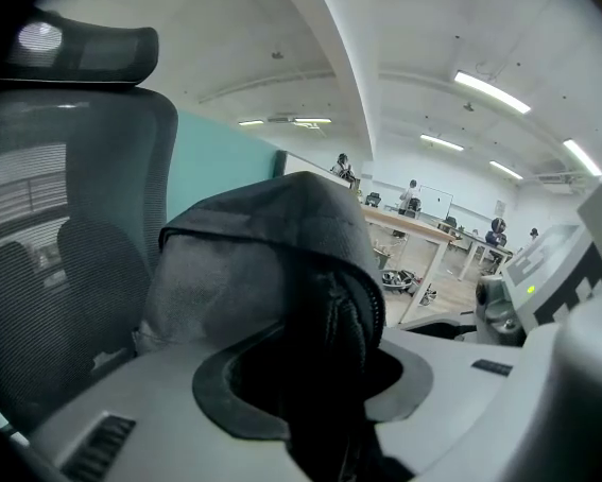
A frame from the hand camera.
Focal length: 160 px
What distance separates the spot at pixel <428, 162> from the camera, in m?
3.99
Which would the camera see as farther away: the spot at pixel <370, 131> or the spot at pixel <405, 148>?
spot at pixel <405, 148>
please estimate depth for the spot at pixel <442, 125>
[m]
2.86
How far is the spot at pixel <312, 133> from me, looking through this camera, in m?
4.86
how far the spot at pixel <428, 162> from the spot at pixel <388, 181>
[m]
1.50
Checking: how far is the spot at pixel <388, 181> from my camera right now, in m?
4.67
